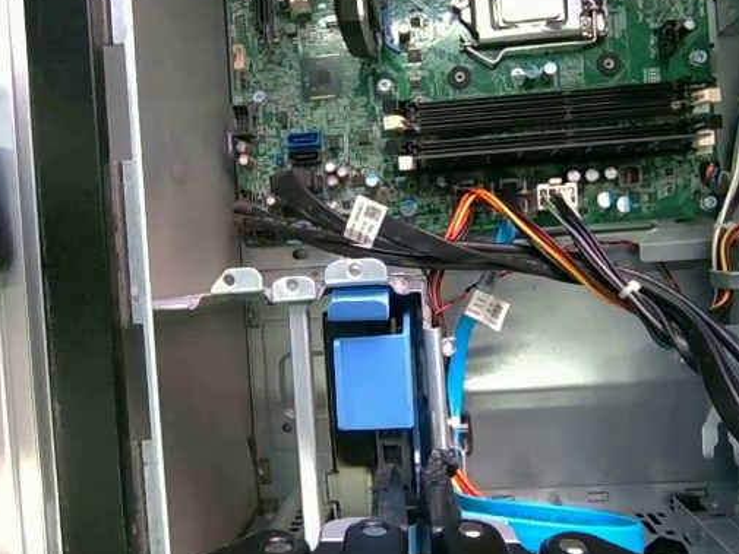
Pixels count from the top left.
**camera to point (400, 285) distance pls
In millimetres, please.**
The depth is 167 millimetres.

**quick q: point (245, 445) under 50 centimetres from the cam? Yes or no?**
Yes.

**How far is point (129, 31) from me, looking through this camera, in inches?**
Approximately 6.2 inches.

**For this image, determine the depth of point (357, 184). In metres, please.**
I'd say 0.299 metres.

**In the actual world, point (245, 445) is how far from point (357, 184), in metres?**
~0.147 metres

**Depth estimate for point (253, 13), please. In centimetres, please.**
Roughly 30.4 centimetres from the viewpoint.

